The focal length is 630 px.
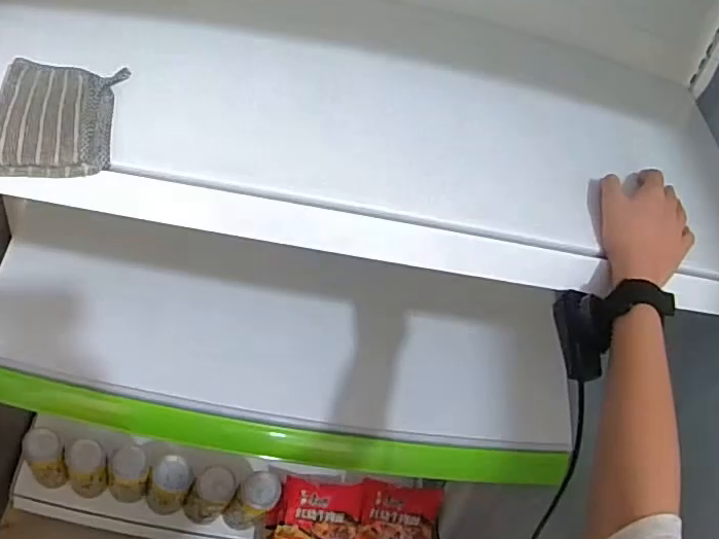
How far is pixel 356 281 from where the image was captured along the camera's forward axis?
99.1 cm

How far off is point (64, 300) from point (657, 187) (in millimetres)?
745

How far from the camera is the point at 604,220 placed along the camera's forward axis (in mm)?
526

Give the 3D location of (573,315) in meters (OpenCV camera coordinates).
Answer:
(0.181, 0.040, 0.502)

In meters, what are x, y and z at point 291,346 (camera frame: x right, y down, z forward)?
(-0.091, 0.106, 0.876)

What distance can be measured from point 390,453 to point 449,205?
0.466 m

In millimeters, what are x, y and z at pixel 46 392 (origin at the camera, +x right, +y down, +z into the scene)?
(-393, 170, 739)

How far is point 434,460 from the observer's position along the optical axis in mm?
895

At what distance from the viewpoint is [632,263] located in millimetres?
495

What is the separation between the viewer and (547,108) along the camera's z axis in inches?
23.39

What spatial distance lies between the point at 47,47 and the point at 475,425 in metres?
0.762

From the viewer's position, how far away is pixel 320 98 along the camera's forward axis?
0.511 metres

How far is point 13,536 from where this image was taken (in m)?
1.189

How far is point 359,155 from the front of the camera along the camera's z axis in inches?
19.55

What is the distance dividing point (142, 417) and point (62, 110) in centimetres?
47.9

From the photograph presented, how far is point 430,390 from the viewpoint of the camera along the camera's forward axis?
0.921m

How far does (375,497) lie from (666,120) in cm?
100.0
